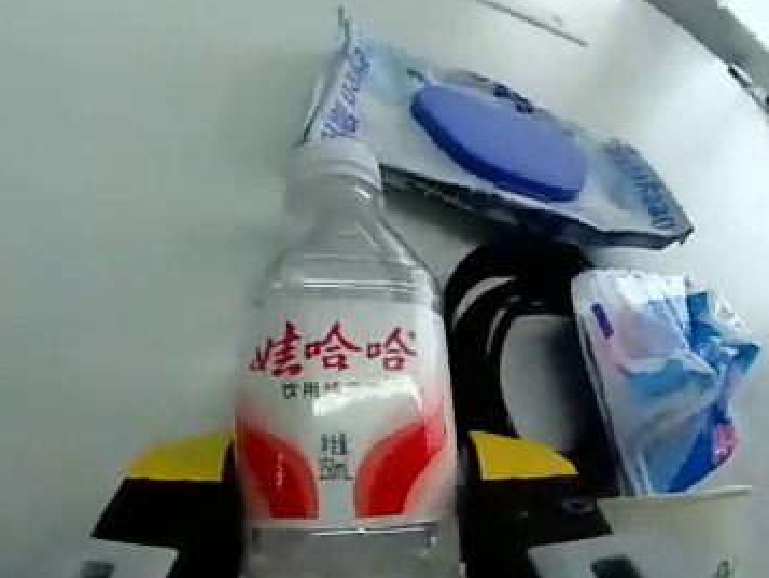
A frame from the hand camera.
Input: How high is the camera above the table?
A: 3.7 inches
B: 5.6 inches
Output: B
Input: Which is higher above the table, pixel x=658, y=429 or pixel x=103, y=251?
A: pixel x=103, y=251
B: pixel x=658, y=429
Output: B
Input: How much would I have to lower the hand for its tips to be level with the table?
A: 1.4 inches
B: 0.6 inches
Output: B
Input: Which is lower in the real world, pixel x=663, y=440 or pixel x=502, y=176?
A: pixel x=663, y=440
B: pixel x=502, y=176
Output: B
